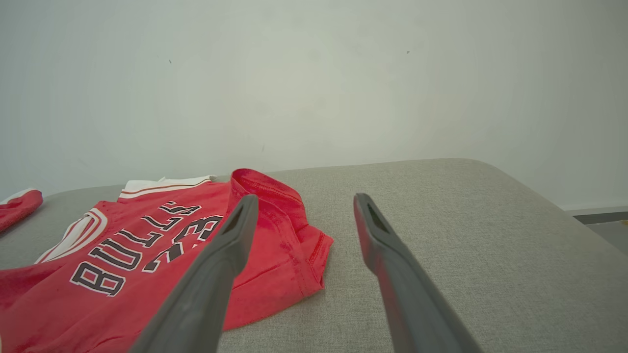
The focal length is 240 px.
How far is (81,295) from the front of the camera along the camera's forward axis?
0.788ft

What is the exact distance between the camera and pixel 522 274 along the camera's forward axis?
0.229 m

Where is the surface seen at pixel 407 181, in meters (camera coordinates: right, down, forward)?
(0.160, 0.009, 0.407)

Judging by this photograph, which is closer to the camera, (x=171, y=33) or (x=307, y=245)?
(x=307, y=245)

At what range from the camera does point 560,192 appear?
2.274 ft

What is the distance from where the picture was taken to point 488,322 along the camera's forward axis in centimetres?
19.4

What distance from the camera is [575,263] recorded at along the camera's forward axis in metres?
0.236

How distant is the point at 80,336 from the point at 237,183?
191 mm

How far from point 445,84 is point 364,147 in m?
0.248

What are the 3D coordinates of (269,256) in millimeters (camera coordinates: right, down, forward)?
(-42, 78, 234)

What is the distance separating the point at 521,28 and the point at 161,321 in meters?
0.788

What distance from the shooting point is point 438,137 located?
0.639 metres

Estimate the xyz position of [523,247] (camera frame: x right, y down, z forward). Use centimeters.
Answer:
(23.4, 8.0, 26.0)

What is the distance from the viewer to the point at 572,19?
1.664ft

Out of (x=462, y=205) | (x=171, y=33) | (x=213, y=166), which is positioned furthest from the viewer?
(x=213, y=166)

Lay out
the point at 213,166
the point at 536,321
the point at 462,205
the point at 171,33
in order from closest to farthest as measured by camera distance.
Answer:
the point at 536,321 → the point at 462,205 → the point at 171,33 → the point at 213,166

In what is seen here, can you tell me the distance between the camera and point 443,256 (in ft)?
0.840

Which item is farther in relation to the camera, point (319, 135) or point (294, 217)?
point (319, 135)

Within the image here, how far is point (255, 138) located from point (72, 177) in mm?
631

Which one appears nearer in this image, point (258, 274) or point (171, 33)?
point (258, 274)

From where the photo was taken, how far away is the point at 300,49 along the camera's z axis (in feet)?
1.860

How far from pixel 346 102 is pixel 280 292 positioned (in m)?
0.507

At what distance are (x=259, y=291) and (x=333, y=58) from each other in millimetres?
533
